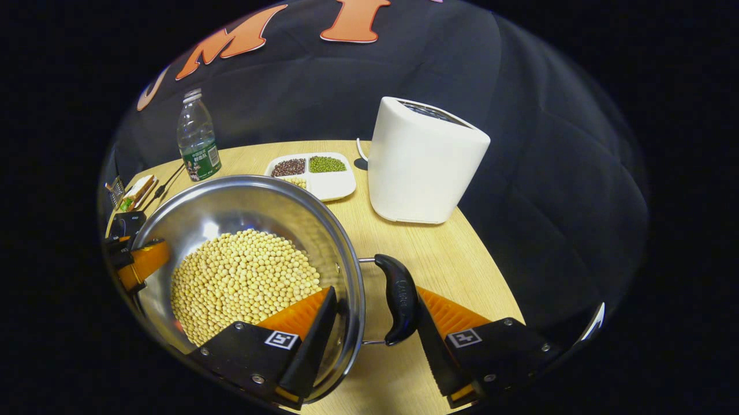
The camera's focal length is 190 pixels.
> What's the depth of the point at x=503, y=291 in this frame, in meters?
0.18m
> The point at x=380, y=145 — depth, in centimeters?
25cm
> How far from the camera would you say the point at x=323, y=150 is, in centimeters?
43cm
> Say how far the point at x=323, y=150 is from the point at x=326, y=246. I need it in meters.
0.36m
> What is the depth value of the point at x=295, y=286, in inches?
6in
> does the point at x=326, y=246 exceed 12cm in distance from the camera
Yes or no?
yes
